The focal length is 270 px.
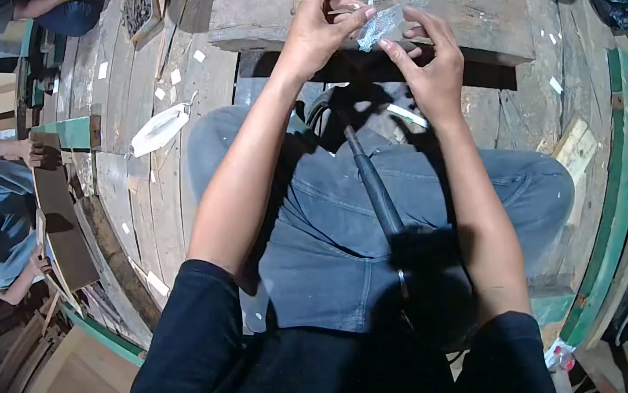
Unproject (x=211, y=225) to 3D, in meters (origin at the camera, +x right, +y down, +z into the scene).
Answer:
(-0.109, 0.033, 0.271)

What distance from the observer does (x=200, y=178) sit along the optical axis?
33.4cm

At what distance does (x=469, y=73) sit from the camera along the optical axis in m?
0.431

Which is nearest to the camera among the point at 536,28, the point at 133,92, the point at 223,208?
the point at 223,208

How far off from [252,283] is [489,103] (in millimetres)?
557

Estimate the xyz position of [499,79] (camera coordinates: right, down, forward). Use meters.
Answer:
(0.387, -0.239, 0.428)

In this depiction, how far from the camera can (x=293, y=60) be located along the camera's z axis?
254 millimetres

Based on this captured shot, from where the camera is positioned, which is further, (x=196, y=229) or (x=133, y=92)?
(x=133, y=92)

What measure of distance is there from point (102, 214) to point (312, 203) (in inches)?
31.75

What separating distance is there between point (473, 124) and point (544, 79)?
0.241 metres

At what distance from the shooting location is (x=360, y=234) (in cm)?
42.4

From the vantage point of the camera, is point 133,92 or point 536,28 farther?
point 133,92

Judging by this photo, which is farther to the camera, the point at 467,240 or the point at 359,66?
the point at 359,66

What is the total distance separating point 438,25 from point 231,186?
290 millimetres

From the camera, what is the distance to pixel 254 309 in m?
0.376

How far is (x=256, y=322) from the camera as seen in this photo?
0.387 metres

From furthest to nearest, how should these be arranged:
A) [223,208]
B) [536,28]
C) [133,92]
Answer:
[133,92], [536,28], [223,208]

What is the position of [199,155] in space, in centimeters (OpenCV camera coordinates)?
(-15.1, -5.0, 32.8)

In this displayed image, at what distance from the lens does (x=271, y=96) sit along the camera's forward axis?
263 millimetres

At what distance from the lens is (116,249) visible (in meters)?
0.710

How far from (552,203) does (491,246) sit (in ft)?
0.412

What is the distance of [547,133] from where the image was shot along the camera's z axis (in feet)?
1.437

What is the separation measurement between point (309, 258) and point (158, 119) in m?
0.519
